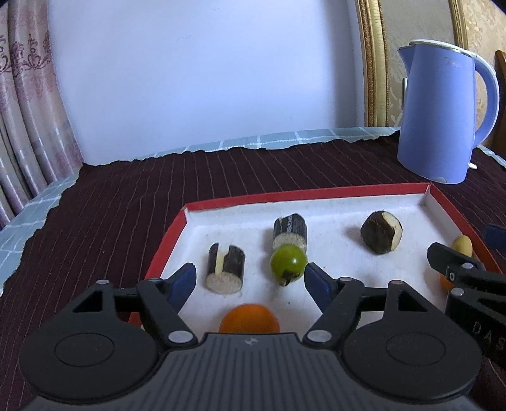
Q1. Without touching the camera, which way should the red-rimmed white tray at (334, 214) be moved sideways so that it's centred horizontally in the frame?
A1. left

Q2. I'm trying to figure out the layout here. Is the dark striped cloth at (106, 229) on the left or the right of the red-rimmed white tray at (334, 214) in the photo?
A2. left

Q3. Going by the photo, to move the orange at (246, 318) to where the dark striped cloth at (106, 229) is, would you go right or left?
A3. left

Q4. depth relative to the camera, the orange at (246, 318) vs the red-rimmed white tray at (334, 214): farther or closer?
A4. closer

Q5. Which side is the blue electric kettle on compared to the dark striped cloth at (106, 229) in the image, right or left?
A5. right

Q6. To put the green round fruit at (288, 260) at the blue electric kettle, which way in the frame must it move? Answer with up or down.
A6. up

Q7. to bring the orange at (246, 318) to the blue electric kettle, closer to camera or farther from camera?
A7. farther

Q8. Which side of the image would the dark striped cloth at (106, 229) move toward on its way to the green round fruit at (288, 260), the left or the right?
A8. right

